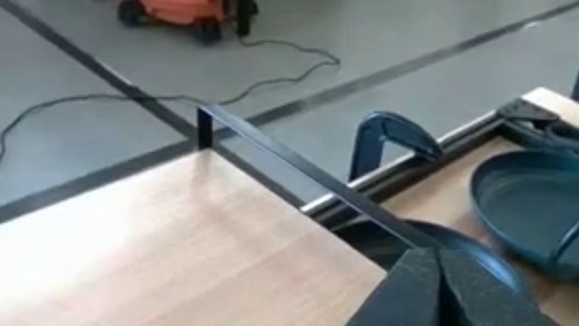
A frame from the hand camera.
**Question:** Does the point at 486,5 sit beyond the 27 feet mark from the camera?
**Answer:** no

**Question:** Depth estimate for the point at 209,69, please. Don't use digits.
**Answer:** nine feet

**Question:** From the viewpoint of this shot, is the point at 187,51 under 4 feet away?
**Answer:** no

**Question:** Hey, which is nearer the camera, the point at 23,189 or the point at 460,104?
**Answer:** the point at 23,189

